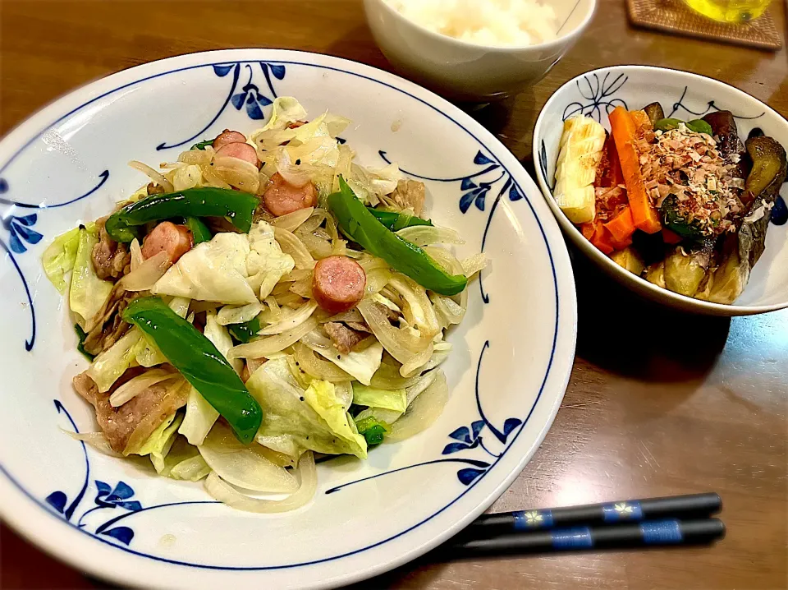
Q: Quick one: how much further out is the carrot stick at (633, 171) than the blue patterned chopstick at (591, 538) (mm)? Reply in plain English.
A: Relative to the camera, the carrot stick at (633, 171) is deeper than the blue patterned chopstick at (591, 538) by 80 millimetres.
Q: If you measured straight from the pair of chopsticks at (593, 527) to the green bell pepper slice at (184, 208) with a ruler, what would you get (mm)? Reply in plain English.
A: Straight-line distance, the pair of chopsticks at (593, 527) to the green bell pepper slice at (184, 208): 227 millimetres.
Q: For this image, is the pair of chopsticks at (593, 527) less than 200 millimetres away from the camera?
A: No.
